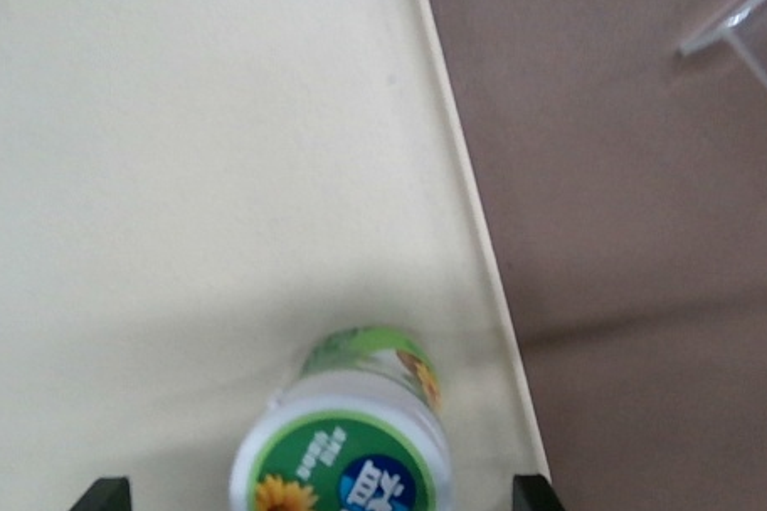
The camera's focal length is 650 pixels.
Align with the beige tray seen at (76, 192): left or right? Tell me briefly.
Answer: Going by the photo, left.
What's the depth of the beige tray seen at (76, 192) in this frame? Tell me briefly.
Answer: 23.8 cm or so.
how much do i slide the jaws over and up or down so they're lined up on the green gum seen at (342, 500)
Tell me briefly.
Answer: About 0.3 cm right and 0.7 cm down.
how far till the fingertips are even with the green gum seen at (342, 500)
Tell me briefly.
Answer: Approx. 0.6 cm.
